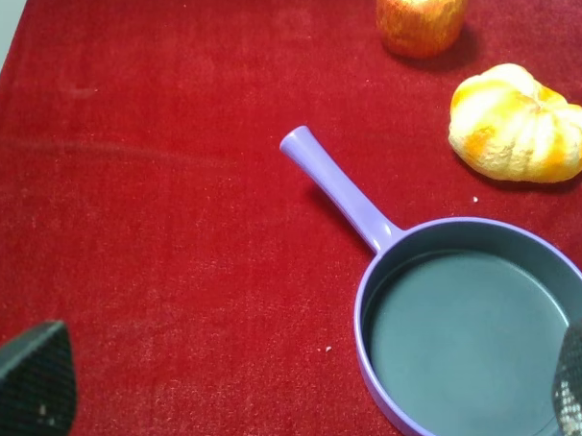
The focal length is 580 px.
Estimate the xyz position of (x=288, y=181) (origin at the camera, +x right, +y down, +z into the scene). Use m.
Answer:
(-0.001, -0.026, 0.437)

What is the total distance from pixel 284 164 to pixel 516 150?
16.5cm

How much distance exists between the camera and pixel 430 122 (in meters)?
0.46

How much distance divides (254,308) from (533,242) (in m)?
0.18

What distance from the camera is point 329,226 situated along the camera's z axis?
41.6cm

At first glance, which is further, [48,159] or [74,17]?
[74,17]

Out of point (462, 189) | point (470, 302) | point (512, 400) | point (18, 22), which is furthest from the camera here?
point (18, 22)

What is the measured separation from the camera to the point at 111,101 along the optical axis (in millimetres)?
485

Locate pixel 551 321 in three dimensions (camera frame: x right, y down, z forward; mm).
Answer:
(165, 65, 371)

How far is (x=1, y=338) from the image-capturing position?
38.1 centimetres

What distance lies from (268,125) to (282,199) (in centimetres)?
7.2

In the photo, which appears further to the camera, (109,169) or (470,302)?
(109,169)

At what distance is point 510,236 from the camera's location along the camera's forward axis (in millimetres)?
374

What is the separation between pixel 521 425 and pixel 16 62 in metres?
0.48

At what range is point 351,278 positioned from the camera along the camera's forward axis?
39.5 cm

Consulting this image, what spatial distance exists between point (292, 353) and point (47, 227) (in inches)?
7.84

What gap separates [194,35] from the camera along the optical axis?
0.52 m

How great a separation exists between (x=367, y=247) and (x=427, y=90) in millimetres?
156

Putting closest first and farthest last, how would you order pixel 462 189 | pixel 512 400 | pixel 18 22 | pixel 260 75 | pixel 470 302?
pixel 512 400 → pixel 470 302 → pixel 462 189 → pixel 260 75 → pixel 18 22

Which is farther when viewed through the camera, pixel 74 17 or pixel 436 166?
pixel 74 17

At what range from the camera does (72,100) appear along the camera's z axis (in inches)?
19.16

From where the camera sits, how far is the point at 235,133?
0.46 metres

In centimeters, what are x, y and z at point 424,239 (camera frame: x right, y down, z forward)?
(8.8, 1.4, 38.0)
